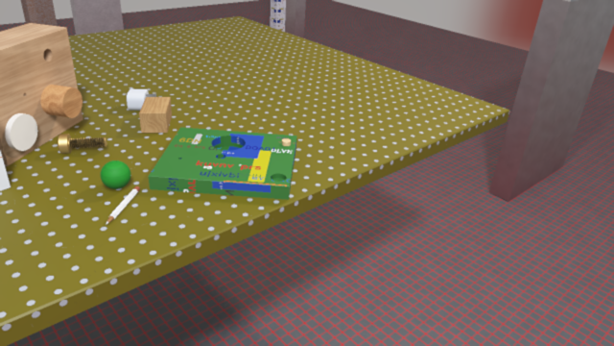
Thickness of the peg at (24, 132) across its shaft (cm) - 5 cm
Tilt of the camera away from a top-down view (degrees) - 61°
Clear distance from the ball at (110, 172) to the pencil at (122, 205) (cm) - 1 cm
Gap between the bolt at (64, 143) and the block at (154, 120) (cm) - 7 cm
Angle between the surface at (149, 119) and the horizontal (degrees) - 90°
